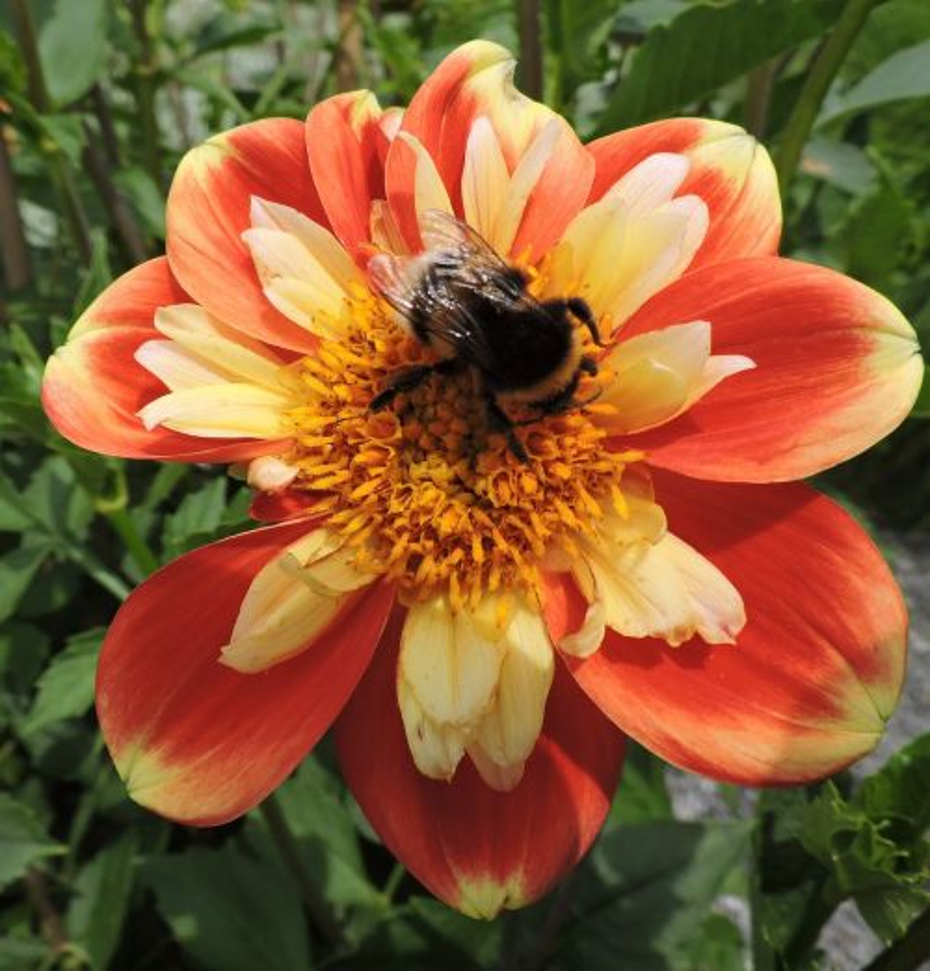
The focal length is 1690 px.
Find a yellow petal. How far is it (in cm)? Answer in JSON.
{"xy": [516, 702], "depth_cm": 12.7}
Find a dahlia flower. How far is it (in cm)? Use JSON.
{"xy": [475, 532], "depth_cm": 13.5}
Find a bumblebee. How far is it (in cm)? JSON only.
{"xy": [484, 324], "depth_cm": 14.2}
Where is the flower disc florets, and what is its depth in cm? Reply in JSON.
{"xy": [441, 467], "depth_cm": 13.9}
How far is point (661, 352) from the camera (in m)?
0.13
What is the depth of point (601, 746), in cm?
13.3
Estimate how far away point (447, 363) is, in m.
0.14
